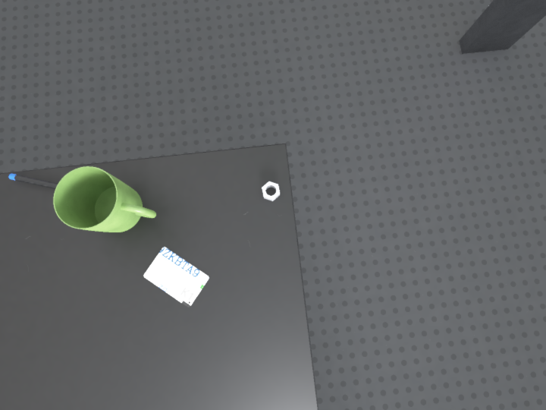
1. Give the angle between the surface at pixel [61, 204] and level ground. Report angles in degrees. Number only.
89
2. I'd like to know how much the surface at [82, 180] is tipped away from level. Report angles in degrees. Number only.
88
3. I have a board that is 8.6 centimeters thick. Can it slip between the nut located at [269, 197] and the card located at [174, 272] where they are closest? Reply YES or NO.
YES
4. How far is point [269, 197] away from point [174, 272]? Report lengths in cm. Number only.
18.6
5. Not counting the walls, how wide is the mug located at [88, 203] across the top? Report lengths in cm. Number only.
8.0
